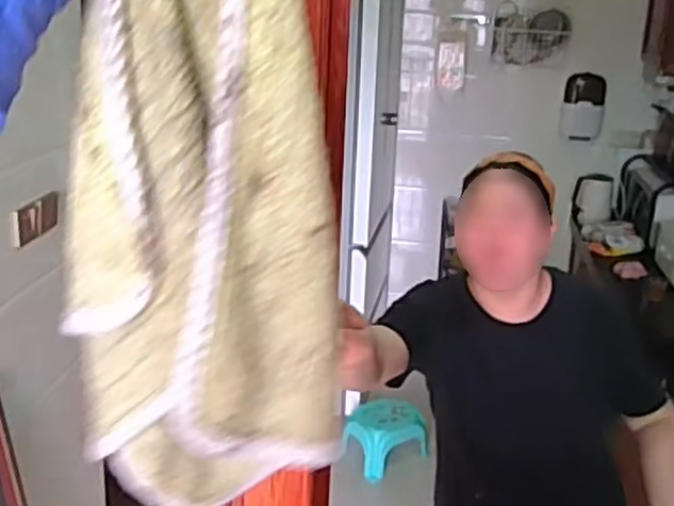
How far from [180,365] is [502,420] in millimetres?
1326

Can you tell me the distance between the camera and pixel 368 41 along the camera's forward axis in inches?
111.08

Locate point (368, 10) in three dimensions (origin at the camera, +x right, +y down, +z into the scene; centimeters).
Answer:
(12.4, -95.2, 278.9)

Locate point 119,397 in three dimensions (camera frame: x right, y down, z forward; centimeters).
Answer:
(-8.5, 5.5, 29.7)

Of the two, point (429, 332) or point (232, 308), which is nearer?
point (232, 308)

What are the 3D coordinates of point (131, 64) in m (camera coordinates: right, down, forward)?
(-0.072, -0.066, 0.253)

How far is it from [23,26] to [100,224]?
7.5 centimetres

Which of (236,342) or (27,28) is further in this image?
(236,342)

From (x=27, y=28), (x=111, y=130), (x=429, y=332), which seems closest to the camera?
(x=27, y=28)

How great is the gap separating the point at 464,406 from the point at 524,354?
165mm

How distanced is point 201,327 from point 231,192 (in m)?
0.049

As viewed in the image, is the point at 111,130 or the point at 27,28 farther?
the point at 111,130

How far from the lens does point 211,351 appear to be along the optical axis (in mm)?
270

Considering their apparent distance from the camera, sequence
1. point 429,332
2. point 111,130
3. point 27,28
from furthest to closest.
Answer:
point 429,332
point 111,130
point 27,28

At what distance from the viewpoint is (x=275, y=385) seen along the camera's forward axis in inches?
11.79

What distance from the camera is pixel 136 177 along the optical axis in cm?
26.2

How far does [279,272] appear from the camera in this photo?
0.934ft

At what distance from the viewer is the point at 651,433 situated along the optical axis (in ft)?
4.627

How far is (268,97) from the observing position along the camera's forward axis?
0.251 m

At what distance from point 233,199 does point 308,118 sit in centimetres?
3.9

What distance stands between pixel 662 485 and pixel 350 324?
74.5 cm

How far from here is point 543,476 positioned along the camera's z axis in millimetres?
1529

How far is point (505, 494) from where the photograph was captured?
1504mm
